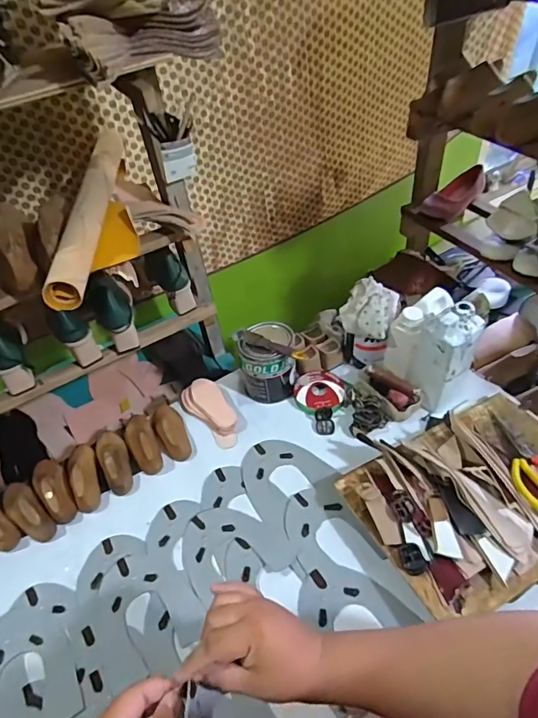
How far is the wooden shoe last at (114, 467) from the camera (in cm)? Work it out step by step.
Edges: (104, 431), (125, 494)
Real size ≈ 11.8 cm
Apparent size = √((125 - 104)² + (494 - 431)²) = 66 px
Focal length ≈ 450 px
Depth = focal length · real size / apparent size = 450 · 11.8 / 66 = 80.5 cm
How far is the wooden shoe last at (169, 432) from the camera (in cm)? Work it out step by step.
Edges: (158, 404), (186, 460)
Real size ≈ 11.6 cm
Apparent size = √((186 - 158)² + (460 - 404)²) = 63 px
Depth = focal length · real size / apparent size = 450 · 11.6 / 63 = 82.9 cm
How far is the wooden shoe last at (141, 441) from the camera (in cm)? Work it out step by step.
Edges: (132, 416), (156, 474)
Real size ≈ 11.5 cm
Apparent size = √((156 - 132)² + (474 - 416)²) = 63 px
Depth = focal length · real size / apparent size = 450 · 11.5 / 63 = 82.1 cm
